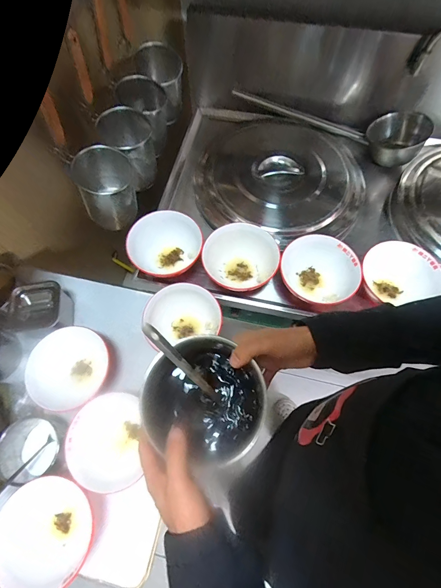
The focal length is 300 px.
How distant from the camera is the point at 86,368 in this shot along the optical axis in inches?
26.77

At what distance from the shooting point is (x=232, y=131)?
93.2cm

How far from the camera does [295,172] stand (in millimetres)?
795

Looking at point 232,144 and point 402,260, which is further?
point 232,144

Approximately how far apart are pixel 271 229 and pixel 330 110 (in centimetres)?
42.7

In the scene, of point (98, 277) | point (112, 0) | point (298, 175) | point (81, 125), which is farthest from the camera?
point (98, 277)

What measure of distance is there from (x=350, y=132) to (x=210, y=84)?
0.444m

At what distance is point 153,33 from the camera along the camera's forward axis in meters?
0.857

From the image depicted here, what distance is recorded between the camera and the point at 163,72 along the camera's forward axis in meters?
0.795

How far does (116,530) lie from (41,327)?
1.514ft

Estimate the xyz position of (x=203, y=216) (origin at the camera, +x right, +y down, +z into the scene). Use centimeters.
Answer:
(-4.5, -20.6, 79.3)

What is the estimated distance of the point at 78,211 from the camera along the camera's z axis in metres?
0.917

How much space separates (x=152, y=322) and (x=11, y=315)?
0.302 m

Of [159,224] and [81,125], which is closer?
[159,224]

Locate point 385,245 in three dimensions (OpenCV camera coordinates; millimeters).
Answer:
(366, -108, 664)

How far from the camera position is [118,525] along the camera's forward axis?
0.630 m

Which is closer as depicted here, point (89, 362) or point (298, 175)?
point (89, 362)

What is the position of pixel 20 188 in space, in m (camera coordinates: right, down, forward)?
(-0.543, -0.286, 0.811)

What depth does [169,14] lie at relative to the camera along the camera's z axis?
0.795 meters

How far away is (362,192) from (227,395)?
691 millimetres

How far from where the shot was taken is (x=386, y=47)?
25.33 inches

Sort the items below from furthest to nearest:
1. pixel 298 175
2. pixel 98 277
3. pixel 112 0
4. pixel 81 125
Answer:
pixel 98 277, pixel 81 125, pixel 298 175, pixel 112 0

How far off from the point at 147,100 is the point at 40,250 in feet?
1.731
